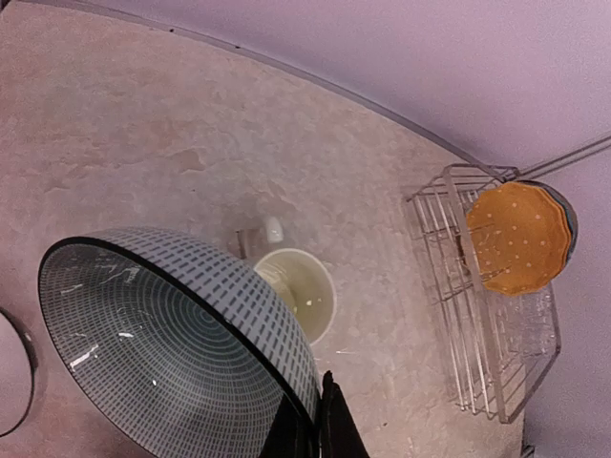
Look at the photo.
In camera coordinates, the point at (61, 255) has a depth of 0.09m.
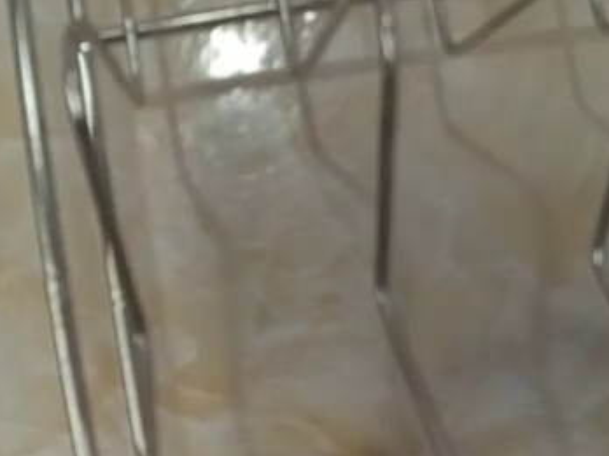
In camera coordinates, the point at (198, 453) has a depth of 0.19m.
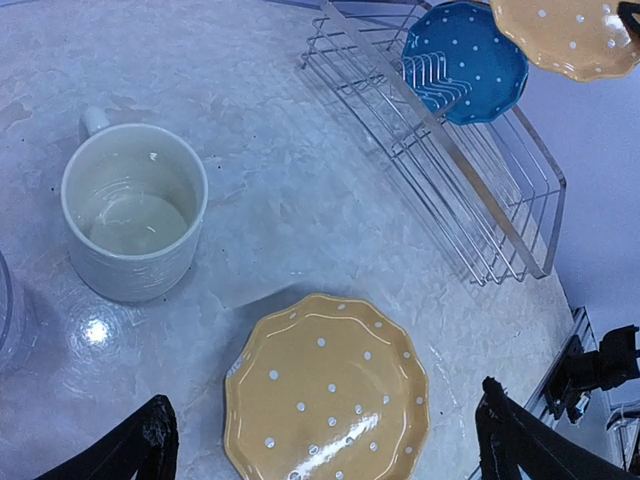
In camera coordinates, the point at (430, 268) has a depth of 0.40m.
